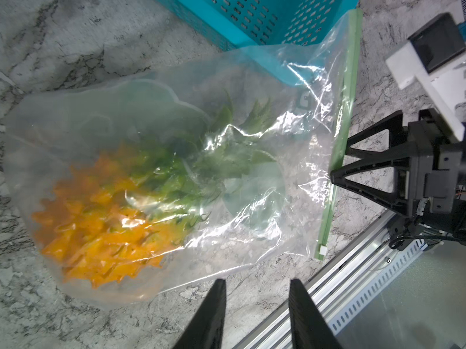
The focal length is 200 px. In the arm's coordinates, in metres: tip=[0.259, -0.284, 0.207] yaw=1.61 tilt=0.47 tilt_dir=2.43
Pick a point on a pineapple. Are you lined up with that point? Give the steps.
Pineapple: at (98, 229)
Where the gripper would land: (209, 198)
Gap right in the image ~ -0.098 m
Gap up in the image ~ 0.004 m
Image right, in the arm's axes = (cos(yaw), sin(yaw)) = (cos(1.61), sin(1.61)) = (-0.039, 0.999)
Image up, in the arm's axes = (-sin(yaw), cos(yaw)) = (-0.999, -0.039)
Move = gap right * image right + gap up * image up = -0.098 * (-0.039, 0.999) + 0.004 * (-0.999, -0.039) = (0.000, -0.098) m
Goal = tip + move = (0.259, -0.284) + (0.000, -0.098) = (0.259, -0.382) m
Length of the move = sqrt(0.000**2 + (-0.098)**2) = 0.098 m
Lined up (within 0.02 m)? 0.098 >= 0.02, so no
